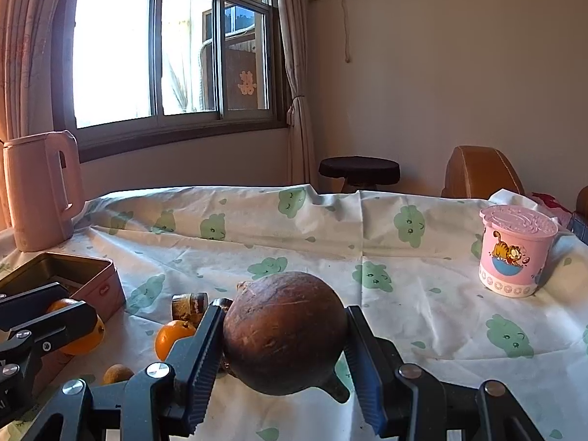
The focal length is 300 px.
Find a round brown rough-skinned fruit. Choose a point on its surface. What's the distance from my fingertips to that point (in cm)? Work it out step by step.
Where the fingertips would meet: pixel (284, 317), depth ≈ 12.9 cm
Round brown rough-skinned fruit: pixel (287, 324), depth ≈ 9.0 cm
Forward = object depth - fingertip depth = 9.0 - 12.9 = -3.9 cm
Right of the fingertips ≈ 0.1 cm
Down from the fingertips ≈ -0.9 cm
Straight-line distance = sqrt(forward^2 + right^2 + down^2) = sqrt((-3.9)^2 + 0.1^2 + (-0.9)^2) = 4.0 cm
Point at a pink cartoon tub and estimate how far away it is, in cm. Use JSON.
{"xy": [517, 234], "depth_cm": 23.8}
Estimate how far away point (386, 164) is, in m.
2.003
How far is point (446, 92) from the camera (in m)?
1.863
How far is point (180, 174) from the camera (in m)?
1.563
